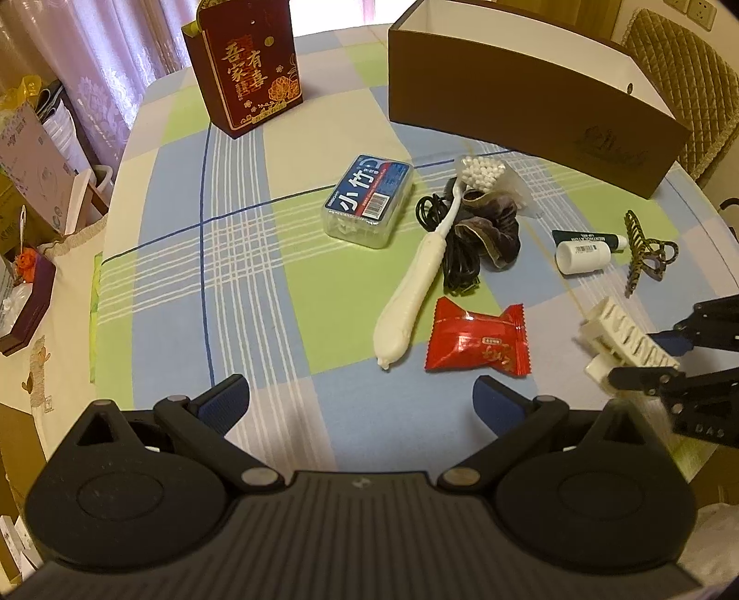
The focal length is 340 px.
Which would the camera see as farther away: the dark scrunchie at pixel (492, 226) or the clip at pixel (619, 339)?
The dark scrunchie is the farther one.
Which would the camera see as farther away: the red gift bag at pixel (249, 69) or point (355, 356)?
The red gift bag at pixel (249, 69) is the farther one.
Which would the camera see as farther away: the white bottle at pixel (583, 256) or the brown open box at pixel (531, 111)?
The brown open box is the farther one.
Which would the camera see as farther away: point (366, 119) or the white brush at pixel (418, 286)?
Point (366, 119) is the farther one.
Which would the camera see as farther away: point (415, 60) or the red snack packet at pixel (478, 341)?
Point (415, 60) is the farther one.
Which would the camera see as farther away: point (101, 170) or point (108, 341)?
Point (101, 170) is the farther one.
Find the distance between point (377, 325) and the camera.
Approximately 230 millimetres.
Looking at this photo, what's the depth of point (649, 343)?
Roughly 178 millimetres from the viewpoint.
